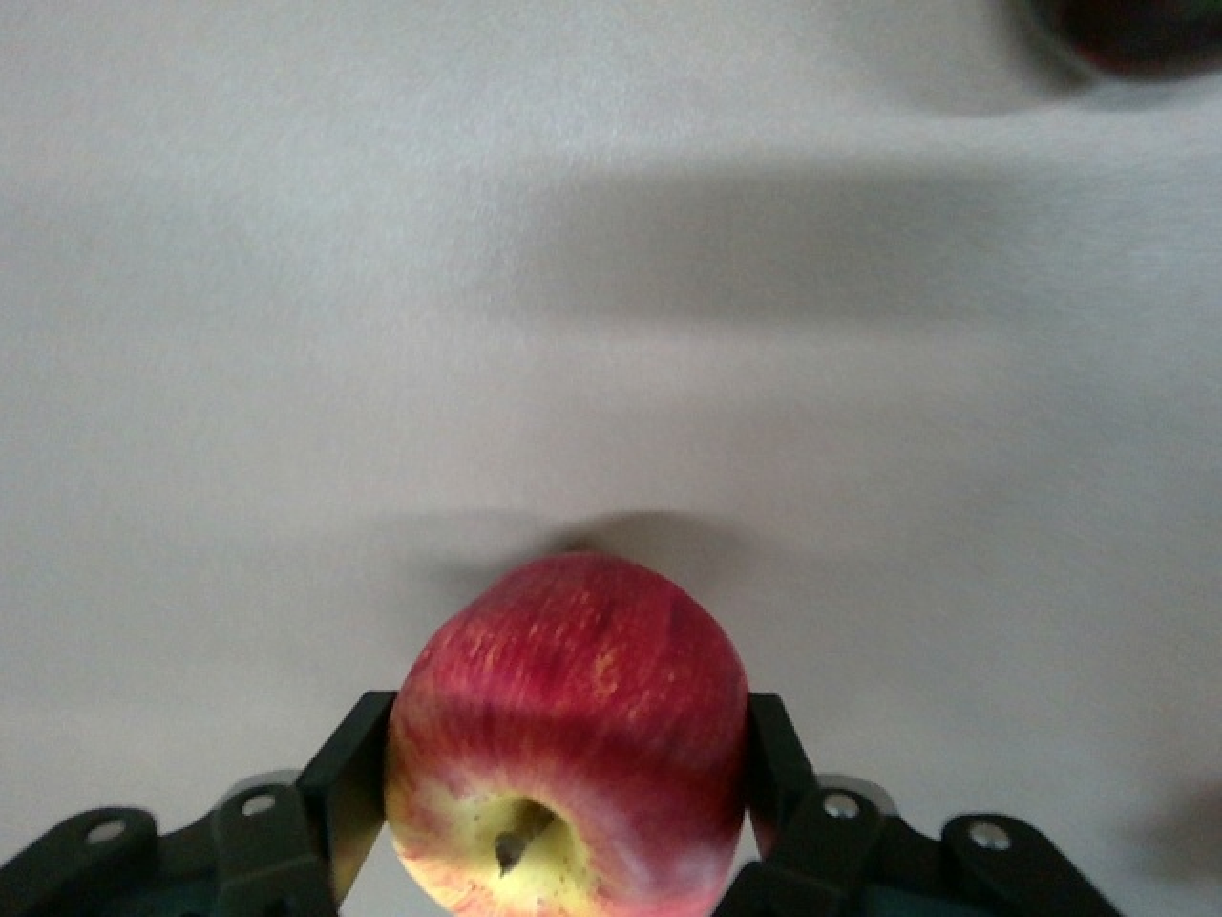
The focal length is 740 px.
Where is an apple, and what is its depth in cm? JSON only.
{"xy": [566, 744], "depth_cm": 11.6}
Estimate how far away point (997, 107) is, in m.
0.149
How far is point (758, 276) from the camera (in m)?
0.163
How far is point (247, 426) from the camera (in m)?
0.185
